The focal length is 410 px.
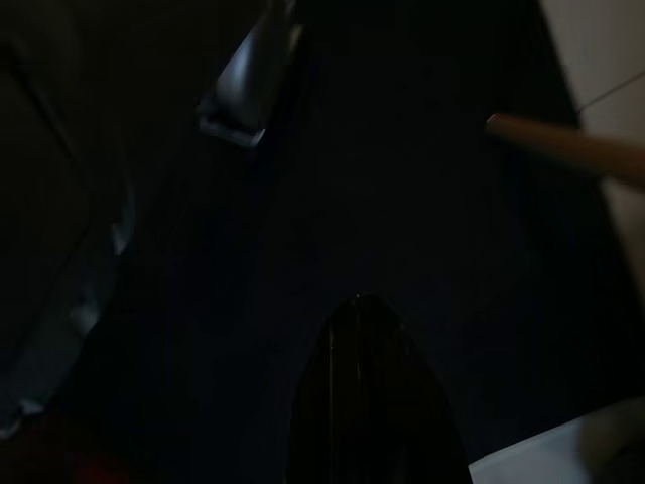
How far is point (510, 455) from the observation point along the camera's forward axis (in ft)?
2.124

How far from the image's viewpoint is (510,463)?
0.649 meters
